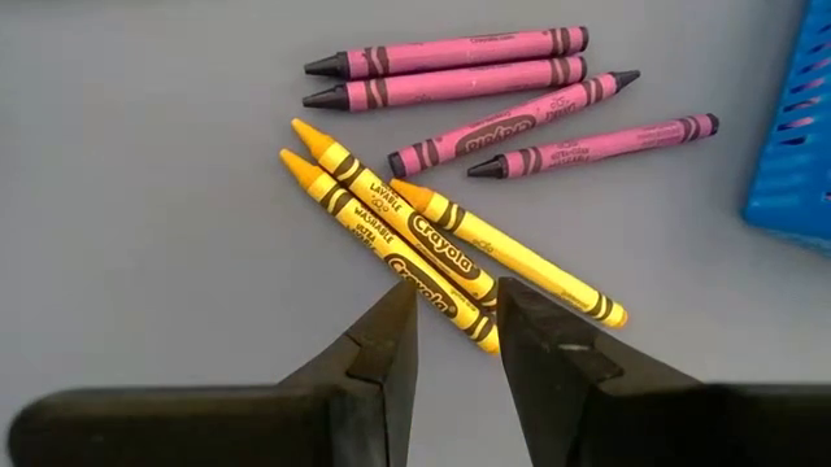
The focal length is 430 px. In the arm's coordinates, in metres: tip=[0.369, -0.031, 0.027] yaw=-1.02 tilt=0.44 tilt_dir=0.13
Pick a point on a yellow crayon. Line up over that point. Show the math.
Yellow crayon: at (439, 209)
Going straight down, the gripper lands at: (431, 293)
Error right in the picture ≈ 0.002 m
Error up in the picture ≈ 0.026 m
Picture right, in the arm's axes = (cos(yaw), sin(yaw)) = (cos(-1.02), sin(-1.02)) = (0.523, -0.852)
Picture up, in the arm's axes = (-sin(yaw), cos(yaw)) = (0.852, 0.523)
Move = error right · picture right + error up · picture up = 0.002 · (0.523, -0.852) + 0.026 · (0.852, 0.523) = (0.023, 0.012) m
Goal = tip + move = (0.369, -0.031) + (0.023, 0.012) = (0.392, -0.019) m
Length of the move = √(0.023² + 0.012²) = 0.026 m
Lined up before moving (within 0.02 m)? 0.026 ≥ 0.02, so no
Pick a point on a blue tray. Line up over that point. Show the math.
Blue tray: at (788, 200)
Going straight down, the gripper lands at: (431, 293)
Error right in the picture ≈ 0.116 m
Error up in the picture ≈ 0.030 m
Picture right, in the arm's axes = (cos(yaw), sin(yaw)) = (cos(-1.02), sin(-1.02)) = (0.523, -0.852)
Picture up, in the arm's axes = (-sin(yaw), cos(yaw)) = (0.852, 0.523)
Move = error right · picture right + error up · picture up = 0.116 · (0.523, -0.852) + 0.030 · (0.852, 0.523) = (0.086, -0.083) m
Goal = tip + move = (0.369, -0.031) + (0.086, -0.083) = (0.455, -0.114) m
Length of the move = √(0.086² + (-0.083)²) = 0.120 m
Lined up before moving (within 0.02 m)? 0.120 ≥ 0.02, so no
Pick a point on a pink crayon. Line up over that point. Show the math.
Pink crayon: at (561, 103)
Going straight down, the gripper lands at: (431, 293)
Error right in the picture ≈ 0.043 m
Error up in the picture ≈ 0.062 m
Picture right, in the arm's axes = (cos(yaw), sin(yaw)) = (cos(-1.02), sin(-1.02)) = (0.523, -0.852)
Picture up, in the arm's axes = (-sin(yaw), cos(yaw)) = (0.852, 0.523)
Move = error right · picture right + error up · picture up = 0.043 · (0.523, -0.852) + 0.062 · (0.852, 0.523) = (0.075, -0.004) m
Goal = tip + move = (0.369, -0.031) + (0.075, -0.004) = (0.444, -0.035) m
Length of the move = √(0.075² + (-0.004)²) = 0.075 m
Lined up before moving (within 0.02 m)? 0.075 ≥ 0.02, so no
